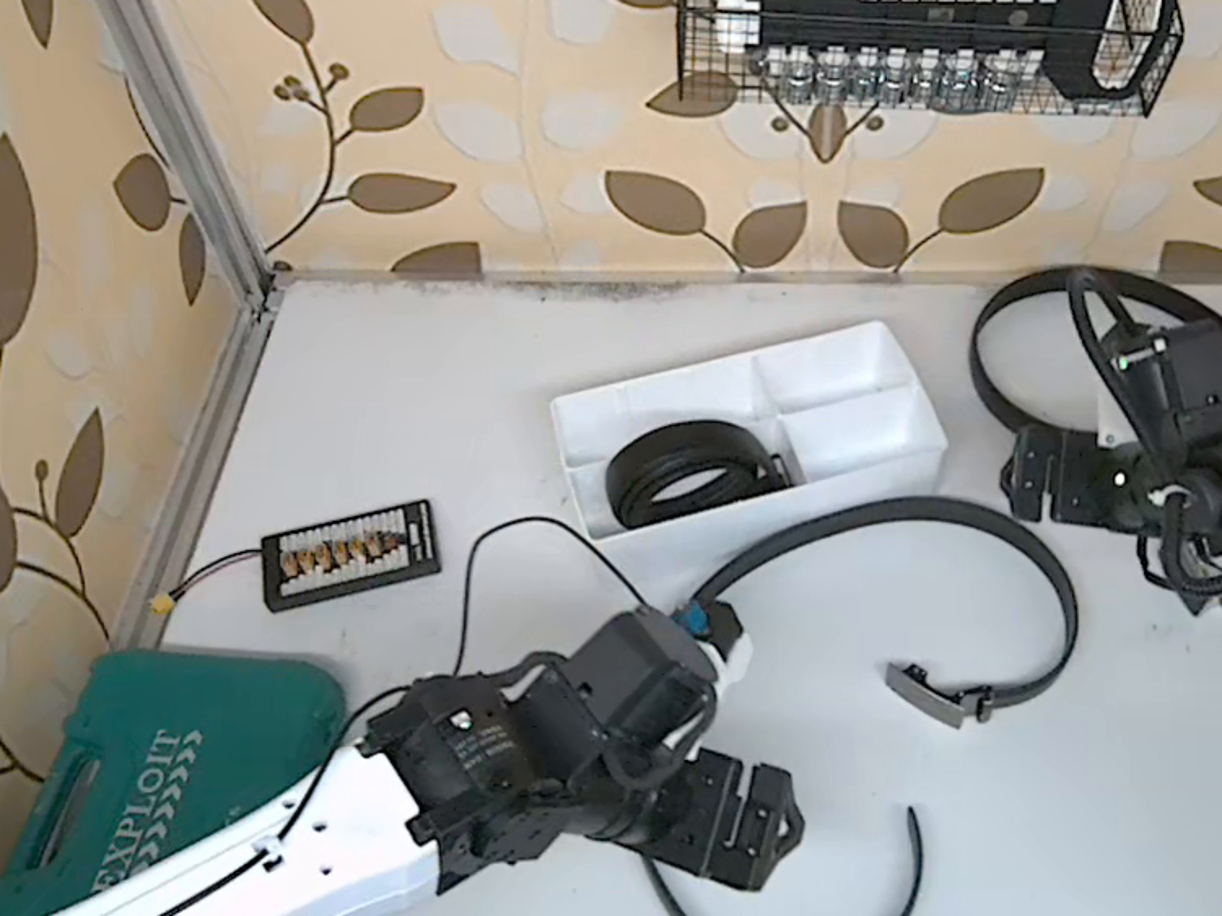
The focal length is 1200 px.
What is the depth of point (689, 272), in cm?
125.6
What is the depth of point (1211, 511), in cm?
65.2
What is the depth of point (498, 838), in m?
0.520
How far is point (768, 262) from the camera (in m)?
1.261
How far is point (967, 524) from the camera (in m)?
1.028
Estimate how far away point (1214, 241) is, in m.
1.237
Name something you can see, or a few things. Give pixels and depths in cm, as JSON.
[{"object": "black belt front loop", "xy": [646, 477], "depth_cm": 95.2}, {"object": "white divided storage tray", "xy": [843, 405], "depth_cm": 104.5}, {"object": "black bit holder box", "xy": [357, 552], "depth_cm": 100.3}]
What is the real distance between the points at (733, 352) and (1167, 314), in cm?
45.3
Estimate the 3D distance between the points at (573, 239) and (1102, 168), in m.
0.530
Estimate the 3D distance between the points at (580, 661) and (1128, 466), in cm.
39.2
